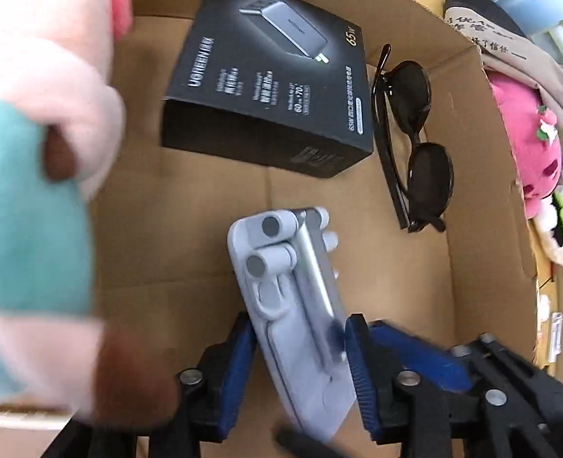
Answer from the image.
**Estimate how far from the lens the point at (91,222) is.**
118 millimetres

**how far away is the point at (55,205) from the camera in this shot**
57 millimetres

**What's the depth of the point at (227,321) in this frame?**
140 millimetres

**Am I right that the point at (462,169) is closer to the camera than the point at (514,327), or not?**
no

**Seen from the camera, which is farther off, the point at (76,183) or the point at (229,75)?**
the point at (229,75)

